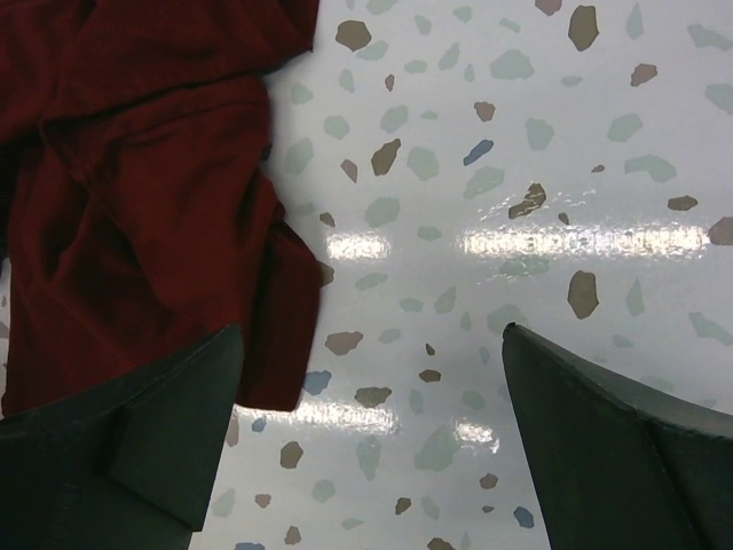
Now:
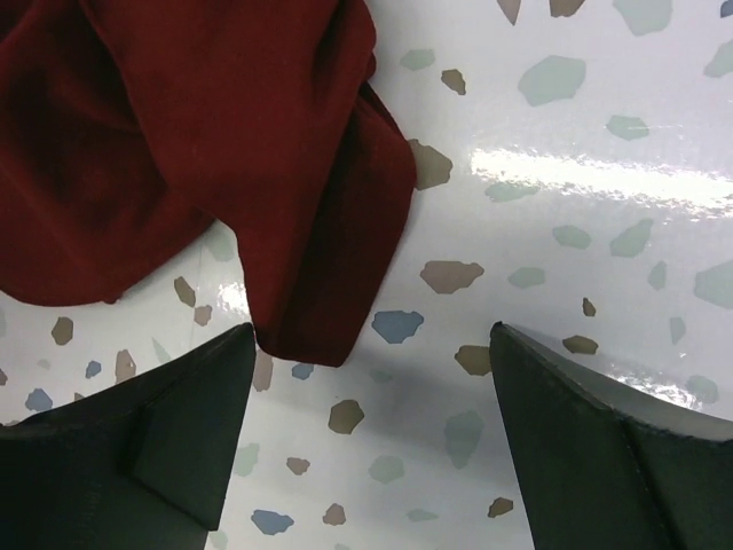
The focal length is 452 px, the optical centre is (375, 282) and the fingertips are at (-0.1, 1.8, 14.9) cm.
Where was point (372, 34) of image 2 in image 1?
[273, 195]
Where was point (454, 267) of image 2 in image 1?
[344, 336]
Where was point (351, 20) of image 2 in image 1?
[258, 188]
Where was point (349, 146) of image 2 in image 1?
[273, 263]
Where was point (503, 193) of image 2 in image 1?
[366, 283]
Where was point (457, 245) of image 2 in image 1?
[344, 321]
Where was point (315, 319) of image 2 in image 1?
[261, 385]
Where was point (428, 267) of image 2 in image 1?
[329, 339]
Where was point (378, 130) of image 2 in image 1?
[288, 249]
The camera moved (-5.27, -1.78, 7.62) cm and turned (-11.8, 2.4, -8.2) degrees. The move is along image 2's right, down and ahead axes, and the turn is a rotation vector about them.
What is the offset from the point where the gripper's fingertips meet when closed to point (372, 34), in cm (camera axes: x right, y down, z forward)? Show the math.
Same point in image 1: (273, 195)
Lens distortion: small
With the camera's turn undone = (273, 195) rotated by (11.8, -2.4, 8.2) degrees = (267, 75)
Shift in x = 267 - 372 = -105 px
Pixels from centre = 267 - 375 = -108 px
Depth = (focal length × move right - pixels from centre × move ahead) / shift = (452 × (-5.27) - (-108) × 7.62) / (-105) = (-2382.04 - (-822.96)) / (-105) = -1559.08 / (-105) = 14.8 cm
Right of the camera = (x - centre x) × depth / focal length = (372 - 375) × 14.8 / 452 = -0.1 cm
Down from the camera = (y - centre y) × depth / focal length = (34 - 282) × 14.8 / 452 = -8.1 cm
Offset = (right, down, depth) - fingertips = (-0.1, -8.1, 14.8) - (-0.1, 1.8, 14.9) = (0.0, -9.9, -0.1) cm
Between the fingers? no
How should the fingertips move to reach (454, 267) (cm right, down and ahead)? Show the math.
Same point in image 1: (344, 336)
Lens distortion: small
With the camera's turn undone = (344, 336) rotated by (11.8, -2.4, 8.2) degrees = (324, 237)
Shift in x = 324 - 454 = -130 px
Pixels from centre = 324 - 375 = -51 px
Depth = (focal length × move right - pixels from centre × move ahead) / shift = (452 × (-5.27) - (-51) × 7.62) / (-130) = (-2382.04 - (-388.62)) / (-130) = -1993.42 / (-130) = 15.3 cm
Right of the camera = (x - centre x) × depth / focal length = (454 - 375) × 15.3 / 452 = 2.7 cm
Down from the camera = (y - centre y) × depth / focal length = (267 - 282) × 15.3 / 452 = -0.5 cm
Offset = (right, down, depth) - fingertips = (2.7, -0.5, 15.3) - (-0.1, 1.8, 14.9) = (2.8, -2.3, 0.4) cm
Between the fingers? no
